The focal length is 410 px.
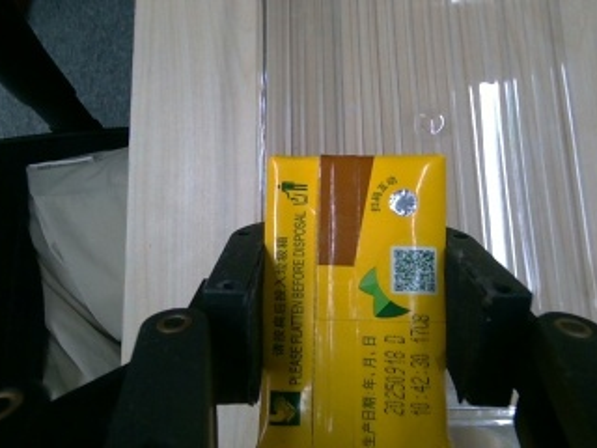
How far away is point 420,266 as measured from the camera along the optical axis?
2.83 inches

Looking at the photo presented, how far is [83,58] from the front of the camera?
958mm

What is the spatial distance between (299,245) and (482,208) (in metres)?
0.17

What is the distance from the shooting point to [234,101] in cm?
22.9

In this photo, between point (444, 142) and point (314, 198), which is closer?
point (314, 198)

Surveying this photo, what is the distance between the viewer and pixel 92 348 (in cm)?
31.4

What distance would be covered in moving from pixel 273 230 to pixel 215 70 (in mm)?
187

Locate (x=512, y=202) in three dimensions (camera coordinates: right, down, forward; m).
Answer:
(0.112, -0.011, 0.209)

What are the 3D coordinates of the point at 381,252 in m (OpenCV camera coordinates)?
(0.015, 0.005, 0.072)

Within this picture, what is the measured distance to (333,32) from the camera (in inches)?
9.18

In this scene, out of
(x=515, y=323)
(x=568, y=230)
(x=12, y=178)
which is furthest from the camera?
(x=12, y=178)

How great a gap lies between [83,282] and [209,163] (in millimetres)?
163

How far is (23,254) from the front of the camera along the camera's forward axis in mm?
307

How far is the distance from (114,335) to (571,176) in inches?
12.76

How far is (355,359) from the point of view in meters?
0.07

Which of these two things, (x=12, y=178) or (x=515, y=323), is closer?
(x=515, y=323)

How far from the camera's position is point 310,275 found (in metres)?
0.07

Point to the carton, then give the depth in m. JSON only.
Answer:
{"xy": [357, 288], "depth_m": 0.071}
